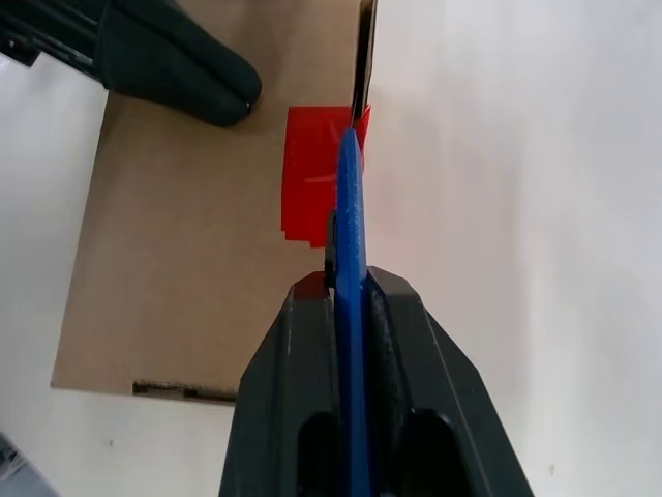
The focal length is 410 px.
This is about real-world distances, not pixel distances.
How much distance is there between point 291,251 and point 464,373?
0.076 m

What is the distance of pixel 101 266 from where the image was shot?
13.0cm

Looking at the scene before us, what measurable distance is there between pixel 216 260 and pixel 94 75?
0.066m

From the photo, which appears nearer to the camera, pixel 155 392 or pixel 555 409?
pixel 155 392

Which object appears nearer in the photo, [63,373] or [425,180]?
[63,373]

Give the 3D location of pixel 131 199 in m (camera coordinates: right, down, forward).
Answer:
(-0.063, -0.016, 0.135)

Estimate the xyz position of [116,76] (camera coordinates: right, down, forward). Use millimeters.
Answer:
(-60, -50, 117)

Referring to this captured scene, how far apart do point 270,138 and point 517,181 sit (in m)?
0.127

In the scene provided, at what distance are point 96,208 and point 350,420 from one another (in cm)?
11.4

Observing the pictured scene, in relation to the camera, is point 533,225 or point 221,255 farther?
point 533,225

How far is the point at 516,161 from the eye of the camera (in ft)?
0.651

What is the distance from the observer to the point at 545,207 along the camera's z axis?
0.193 m

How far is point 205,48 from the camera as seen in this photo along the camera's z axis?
0.396 ft

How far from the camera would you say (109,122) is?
14.1 cm

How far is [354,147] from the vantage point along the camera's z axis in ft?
0.360

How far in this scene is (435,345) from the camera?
66 mm

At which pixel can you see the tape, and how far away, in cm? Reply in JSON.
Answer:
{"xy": [311, 186], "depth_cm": 13.0}

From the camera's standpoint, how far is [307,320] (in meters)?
0.069
